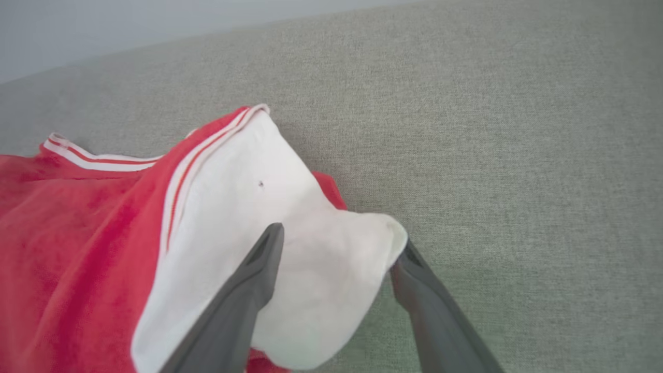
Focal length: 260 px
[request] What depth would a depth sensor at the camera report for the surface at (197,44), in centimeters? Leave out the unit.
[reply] 27.0
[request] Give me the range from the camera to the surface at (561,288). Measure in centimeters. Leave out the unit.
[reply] 12.8
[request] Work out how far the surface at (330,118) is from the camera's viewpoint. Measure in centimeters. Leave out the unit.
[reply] 18.8
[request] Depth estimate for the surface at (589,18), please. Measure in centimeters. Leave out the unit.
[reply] 20.3
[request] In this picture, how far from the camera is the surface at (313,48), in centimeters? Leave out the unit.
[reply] 22.8
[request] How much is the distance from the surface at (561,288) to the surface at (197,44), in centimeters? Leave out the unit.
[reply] 36.2
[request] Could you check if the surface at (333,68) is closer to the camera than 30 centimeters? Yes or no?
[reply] yes
